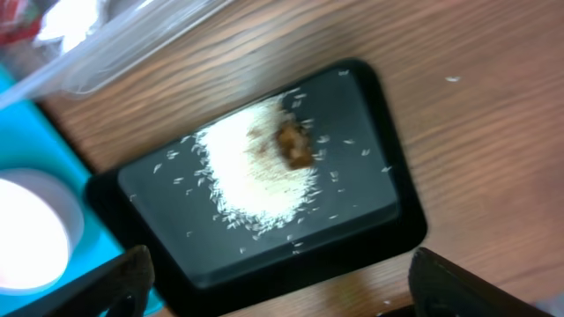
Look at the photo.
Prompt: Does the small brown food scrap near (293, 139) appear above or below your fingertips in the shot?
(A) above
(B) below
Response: A

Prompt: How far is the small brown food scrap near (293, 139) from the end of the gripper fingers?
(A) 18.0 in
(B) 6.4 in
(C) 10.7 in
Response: B

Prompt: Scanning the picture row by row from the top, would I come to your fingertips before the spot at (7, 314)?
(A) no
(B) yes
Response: B

